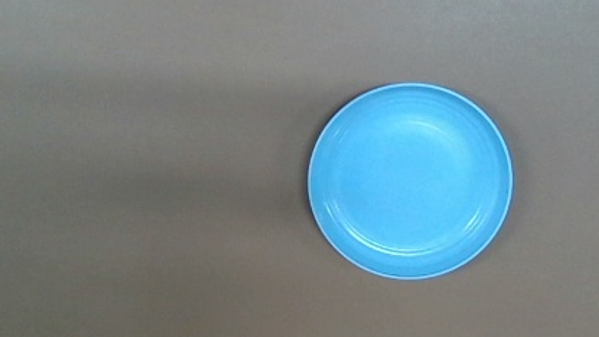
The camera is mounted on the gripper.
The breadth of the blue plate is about 20 centimeters.
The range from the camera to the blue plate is 56 centimeters.
